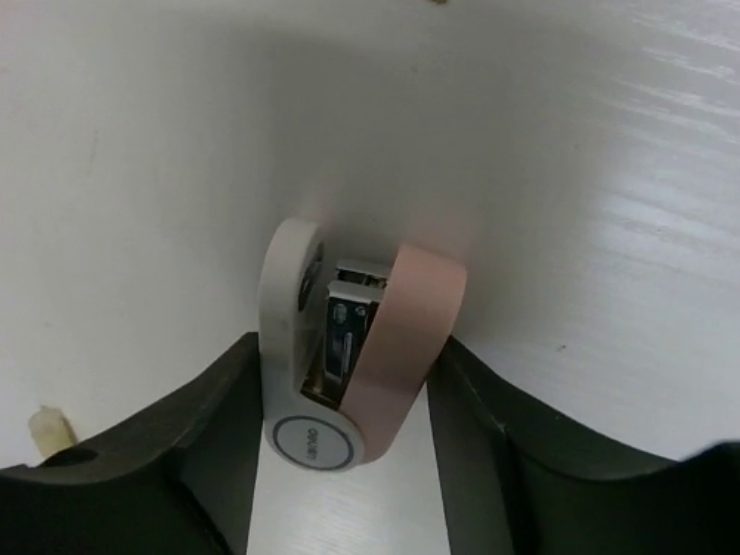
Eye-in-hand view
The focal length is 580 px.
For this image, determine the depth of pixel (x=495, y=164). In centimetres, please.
Approx. 11.5 centimetres
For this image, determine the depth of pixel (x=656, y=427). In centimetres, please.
Approx. 14.6 centimetres
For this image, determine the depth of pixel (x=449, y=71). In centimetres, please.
Approx. 10.6 centimetres
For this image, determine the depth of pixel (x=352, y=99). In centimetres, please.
Approx. 11.4 centimetres
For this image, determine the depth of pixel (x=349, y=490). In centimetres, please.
Approx. 19.7 centimetres
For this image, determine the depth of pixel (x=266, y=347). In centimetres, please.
Approx. 12.6 centimetres
